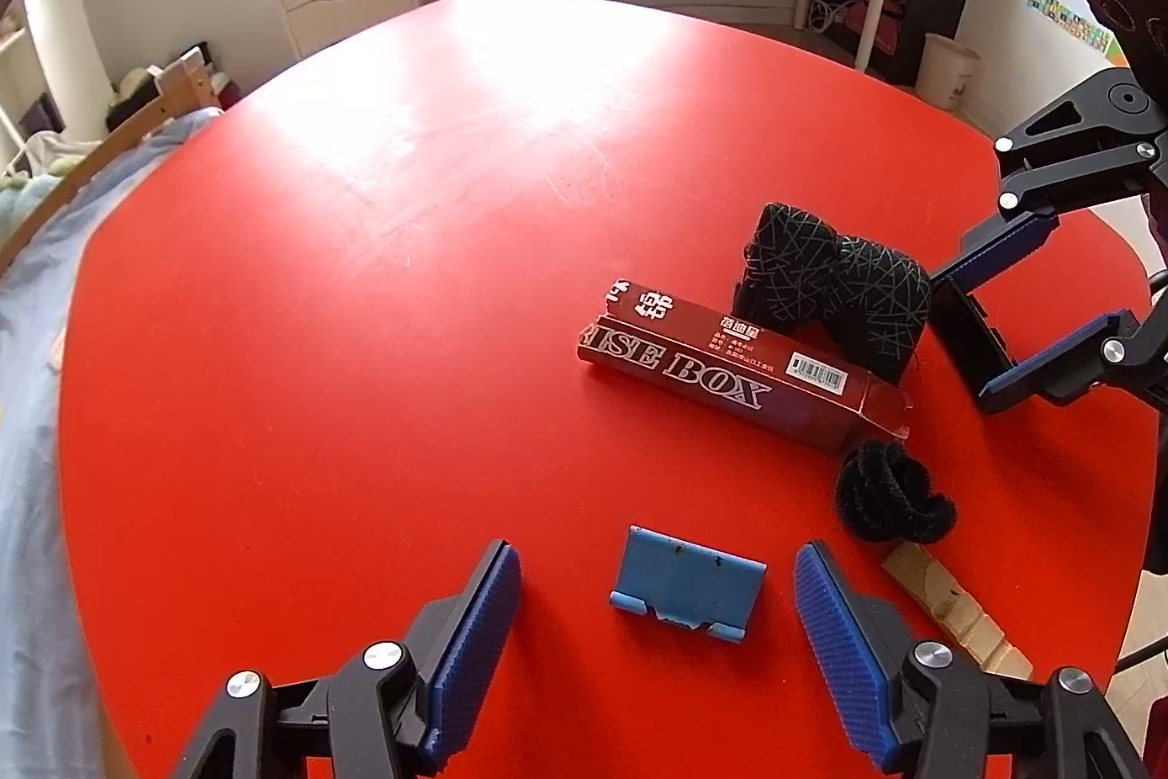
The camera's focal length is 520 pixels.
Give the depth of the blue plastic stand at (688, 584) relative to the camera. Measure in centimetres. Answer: 11.1 centimetres
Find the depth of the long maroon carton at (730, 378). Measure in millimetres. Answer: 138 millimetres
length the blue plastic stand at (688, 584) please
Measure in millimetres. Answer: 32 millimetres
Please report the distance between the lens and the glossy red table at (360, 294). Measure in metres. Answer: 0.169 metres
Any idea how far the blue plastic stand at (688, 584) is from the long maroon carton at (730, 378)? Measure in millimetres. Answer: 56 millimetres
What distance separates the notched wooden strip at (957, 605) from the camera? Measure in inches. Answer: 4.4 inches
